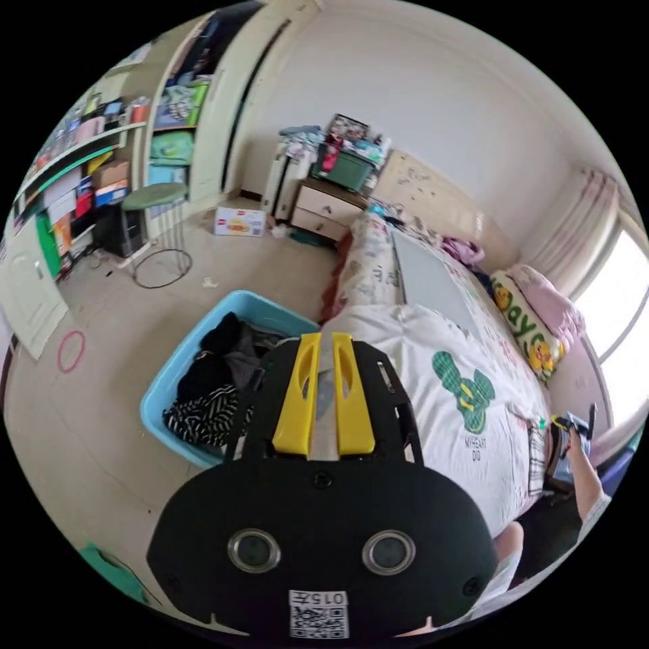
**Question:** How much distance separates the camera from point (458,230)? Reply in plain English.
**Answer:** Approximately 207 centimeters.

**Question:** Can you tell me whether point (373,171) or point (173,266) is closer to the camera? Reply in plain English.
**Answer:** The nearer one is point (173,266).

**Question:** What's the z-distance of point (253,184) from the camera? Reply in plain English.
**Answer:** I'd estimate 229 centimeters.

**Question:** Estimate the distance from the camera to point (378,196). Reply in plain English.
**Answer:** Maybe 201 centimeters.

**Question:** hey which is further back, point (443,316) or point (451,422)
Reply in plain English.
**Answer:** Point (443,316), I'd say.

**Question:** Distance between point (253,184) and point (458,230) please
Reply in plain English.
**Answer:** Around 312 centimeters, point to point.

